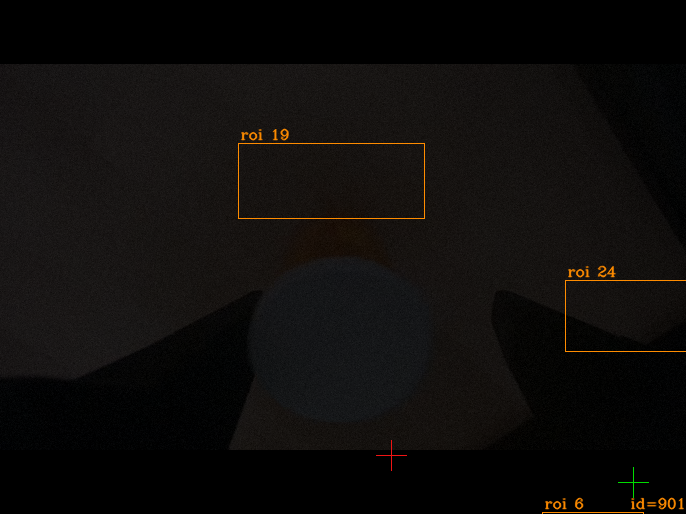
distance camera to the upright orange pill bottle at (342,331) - 8.2 cm
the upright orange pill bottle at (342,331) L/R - left
